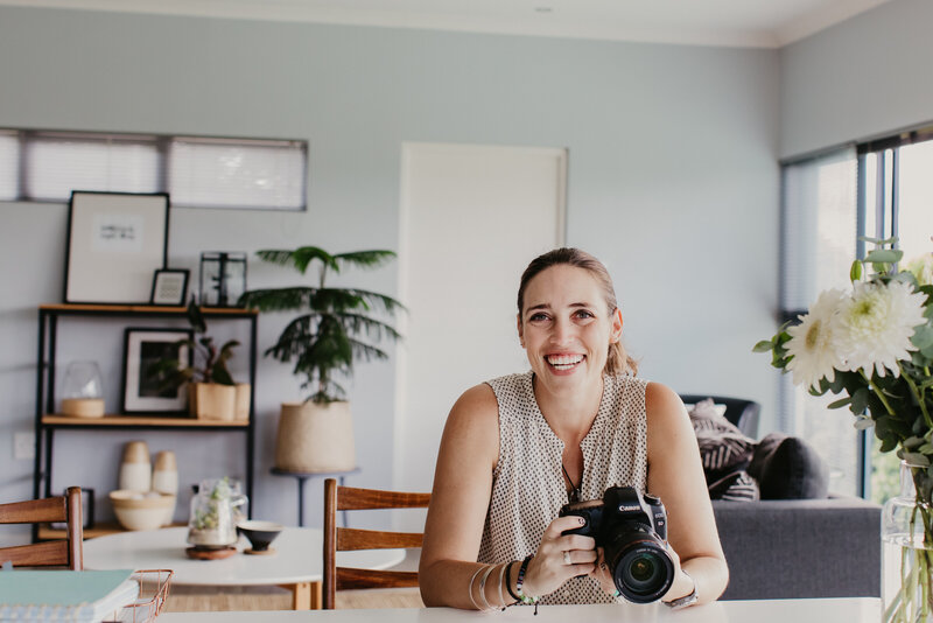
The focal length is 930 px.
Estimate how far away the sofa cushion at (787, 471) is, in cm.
281.6
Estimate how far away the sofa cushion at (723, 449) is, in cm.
296.5
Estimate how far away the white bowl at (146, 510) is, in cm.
402.0
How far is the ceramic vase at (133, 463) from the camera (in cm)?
431.2
